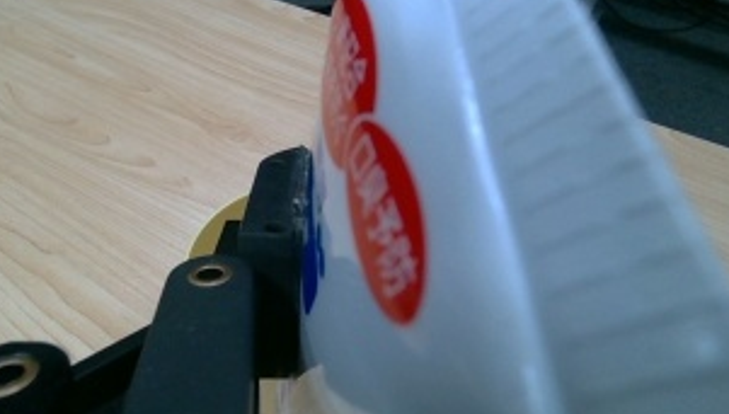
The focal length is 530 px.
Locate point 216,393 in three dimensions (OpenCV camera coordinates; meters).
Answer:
(-0.016, 0.021, 0.058)

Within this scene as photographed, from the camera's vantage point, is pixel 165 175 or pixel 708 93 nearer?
pixel 165 175

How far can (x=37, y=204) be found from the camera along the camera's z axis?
0.36 meters

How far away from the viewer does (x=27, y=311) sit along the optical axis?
307 mm

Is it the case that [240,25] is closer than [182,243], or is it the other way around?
[182,243]

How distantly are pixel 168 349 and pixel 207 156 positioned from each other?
1.126 feet

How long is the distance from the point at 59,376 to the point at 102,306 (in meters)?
0.28

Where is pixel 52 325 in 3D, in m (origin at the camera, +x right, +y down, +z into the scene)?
(-0.185, 0.071, 0.302)

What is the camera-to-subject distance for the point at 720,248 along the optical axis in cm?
35.1

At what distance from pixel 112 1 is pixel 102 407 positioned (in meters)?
0.56

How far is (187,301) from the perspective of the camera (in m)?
0.07

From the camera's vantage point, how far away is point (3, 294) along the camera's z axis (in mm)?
313

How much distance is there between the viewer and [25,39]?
479 millimetres

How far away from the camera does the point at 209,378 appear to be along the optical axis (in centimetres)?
6.0

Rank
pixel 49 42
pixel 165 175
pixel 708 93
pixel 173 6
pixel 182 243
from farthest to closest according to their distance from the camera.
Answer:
1. pixel 708 93
2. pixel 173 6
3. pixel 49 42
4. pixel 165 175
5. pixel 182 243

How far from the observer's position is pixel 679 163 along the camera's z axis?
0.40 m

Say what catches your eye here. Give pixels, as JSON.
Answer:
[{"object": "tube", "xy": [466, 202]}]

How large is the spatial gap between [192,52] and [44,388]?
0.46 m
